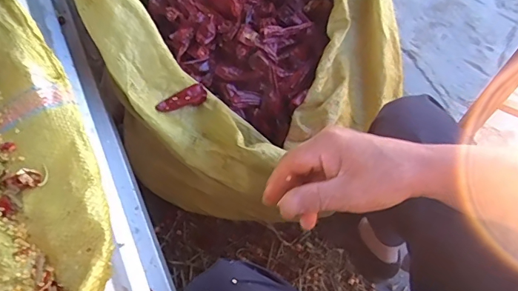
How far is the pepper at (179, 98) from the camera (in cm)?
77.7
